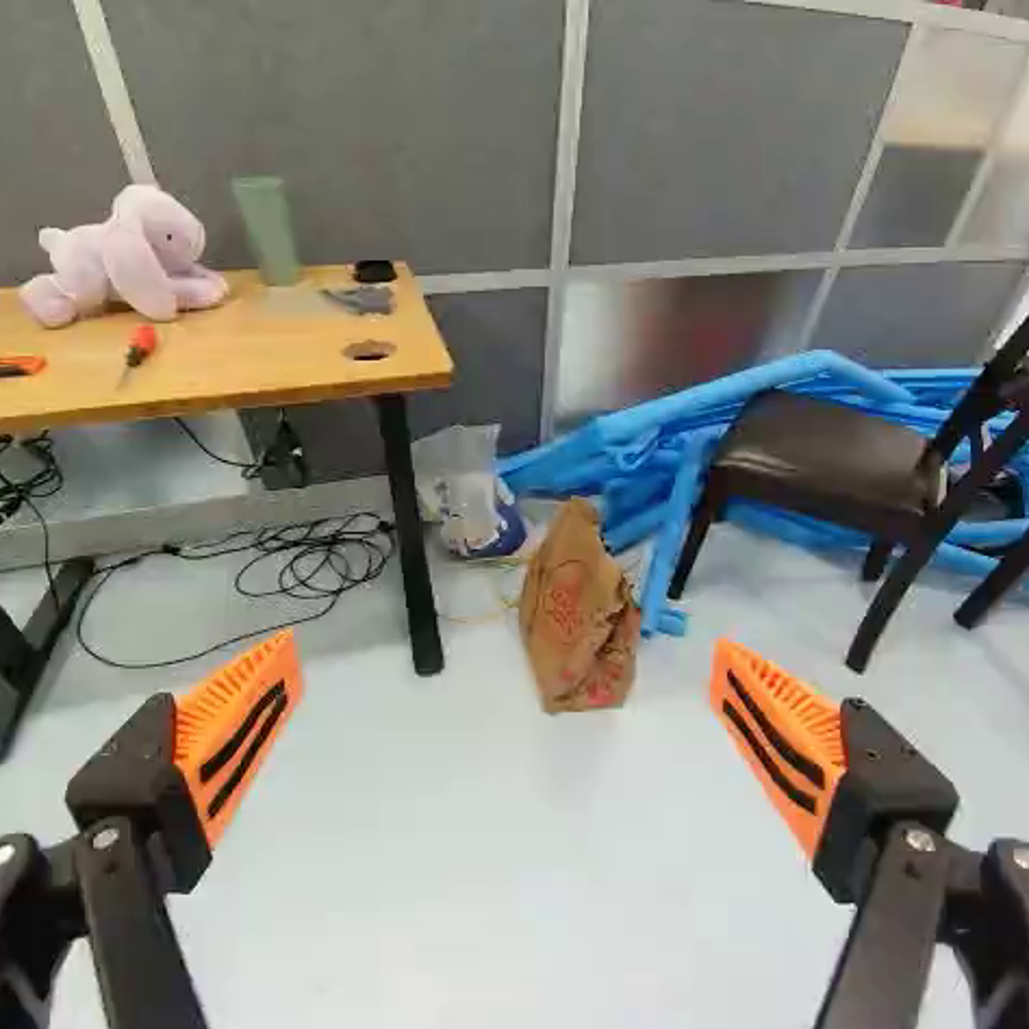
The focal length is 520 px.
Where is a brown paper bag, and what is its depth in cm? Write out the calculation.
Pixel: (578, 613)
Endpoints: (551, 526), (604, 705)
Span in the image = sqrt((604 - 551)^2 + (705 - 526)^2) = 187 px
Actual span ≈ 40.3 cm
Depth = focal length * actual span / span in the image = 520 * 40.3 / 187 = 112.1 cm
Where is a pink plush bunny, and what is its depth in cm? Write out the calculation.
Pixel: (133, 259)
Endpoints: (26, 305), (203, 233)
Span in the image = sqrt((203 - 26)^2 + (305 - 233)^2) = 191 px
Actual span ≈ 29.0 cm
Depth = focal length * actual span / span in the image = 520 * 29.0 / 191 = 79.0 cm
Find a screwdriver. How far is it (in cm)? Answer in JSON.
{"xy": [144, 337], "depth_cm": 74.2}
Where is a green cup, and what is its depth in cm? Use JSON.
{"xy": [259, 196], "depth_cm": 90.4}
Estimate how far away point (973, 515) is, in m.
1.469
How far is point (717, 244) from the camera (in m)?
1.350
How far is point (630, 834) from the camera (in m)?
0.918
